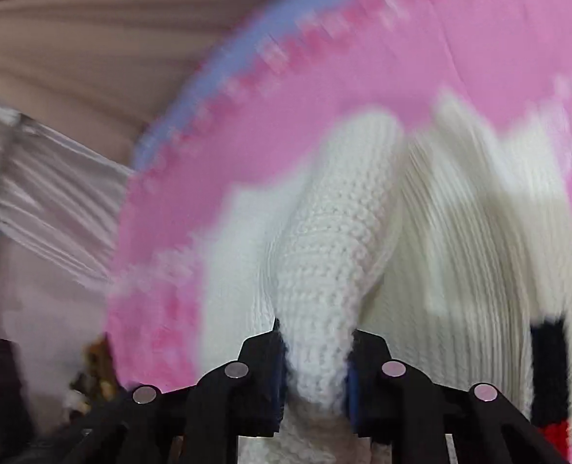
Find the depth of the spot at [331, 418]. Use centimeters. 8.9 cm
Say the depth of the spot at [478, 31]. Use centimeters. 18.4 cm
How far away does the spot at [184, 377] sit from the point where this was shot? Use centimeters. 35.4 cm
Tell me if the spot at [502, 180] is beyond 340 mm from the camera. No
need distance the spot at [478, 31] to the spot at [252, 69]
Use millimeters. 359 mm
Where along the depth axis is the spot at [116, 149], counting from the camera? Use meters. 0.803 m
